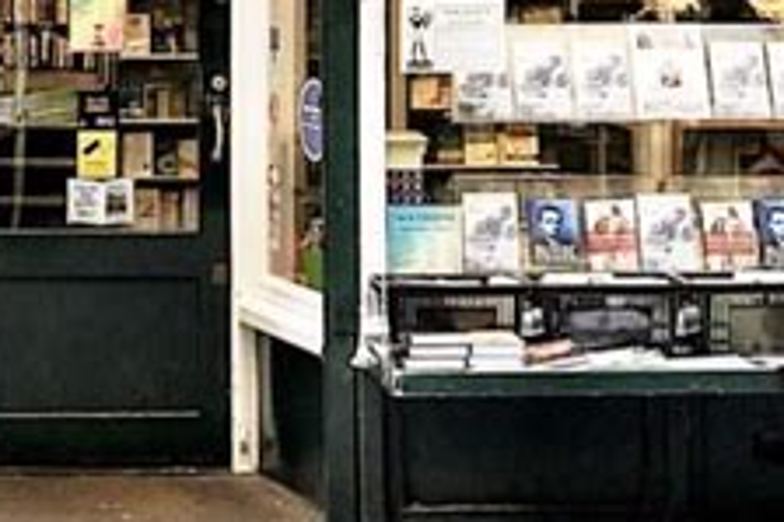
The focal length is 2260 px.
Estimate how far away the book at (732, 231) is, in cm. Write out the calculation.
Edge pixels: (729, 199), (729, 271)
True size ≈ 22.7 cm
Size in the image = 271 − 199 = 72 px
Depth = focal length × true size ÷ size in the image = 2260 × 22.7 ÷ 72 = 712.5 cm
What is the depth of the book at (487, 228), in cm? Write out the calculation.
Edge pixels: (491, 191), (491, 273)
True size ≈ 25.8 cm
Size in the image = 273 − 191 = 82 px
Depth = focal length × true size ÷ size in the image = 2260 × 25.8 ÷ 82 = 711.1 cm
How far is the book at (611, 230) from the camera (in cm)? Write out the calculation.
Edge pixels: (610, 198), (611, 271)
True size ≈ 23.2 cm
Size in the image = √((611 − 610)² + (271 − 198)²) = 73 px
Depth = focal length × true size ÷ size in the image = 2260 × 23.2 ÷ 73 = 718.2 cm
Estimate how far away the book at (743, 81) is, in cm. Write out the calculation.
Edge pixels: (740, 32), (740, 119)
True size ≈ 27.6 cm
Size in the image = 119 − 32 = 87 px
Depth = focal length × true size ÷ size in the image = 2260 × 27.6 ÷ 87 = 717.0 cm
